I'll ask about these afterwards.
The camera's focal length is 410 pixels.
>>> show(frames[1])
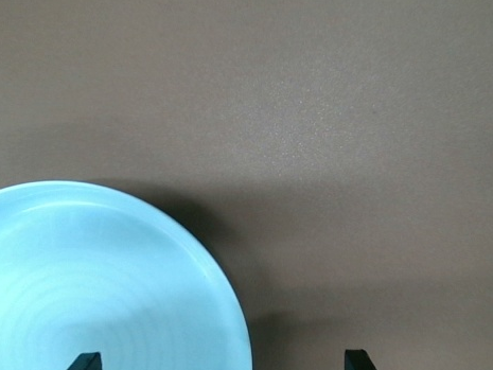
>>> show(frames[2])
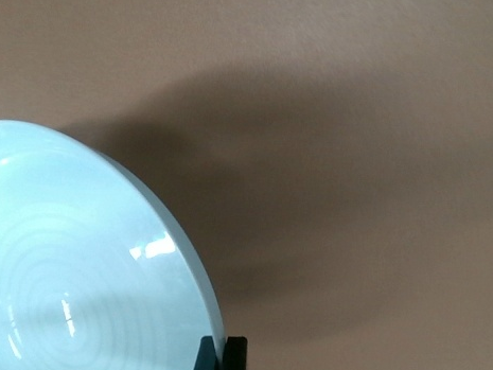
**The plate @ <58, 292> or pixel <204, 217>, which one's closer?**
The plate @ <58, 292>

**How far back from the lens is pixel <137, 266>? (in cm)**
16.4 cm

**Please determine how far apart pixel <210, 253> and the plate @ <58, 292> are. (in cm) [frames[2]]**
10.9 cm

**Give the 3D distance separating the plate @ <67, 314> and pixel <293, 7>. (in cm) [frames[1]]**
20.0 cm

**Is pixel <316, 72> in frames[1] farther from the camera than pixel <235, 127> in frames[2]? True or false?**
False

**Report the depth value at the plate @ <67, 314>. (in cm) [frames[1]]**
21.7 cm

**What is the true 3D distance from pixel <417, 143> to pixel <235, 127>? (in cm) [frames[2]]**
10.6 cm

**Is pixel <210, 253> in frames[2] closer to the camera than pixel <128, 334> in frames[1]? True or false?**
False

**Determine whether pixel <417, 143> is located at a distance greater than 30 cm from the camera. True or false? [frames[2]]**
False

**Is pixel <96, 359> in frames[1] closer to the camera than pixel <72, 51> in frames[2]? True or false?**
True

